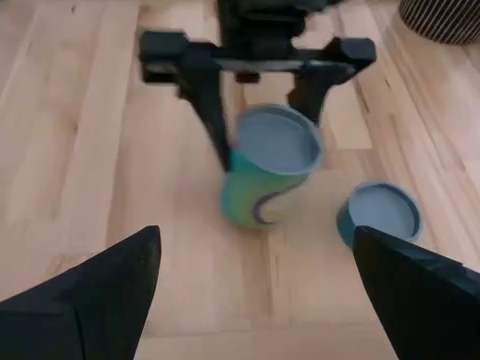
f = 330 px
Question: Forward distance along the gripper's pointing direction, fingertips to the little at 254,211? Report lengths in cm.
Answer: 14.5

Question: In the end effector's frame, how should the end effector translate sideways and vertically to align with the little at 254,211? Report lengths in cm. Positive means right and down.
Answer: 0.8, 6.0

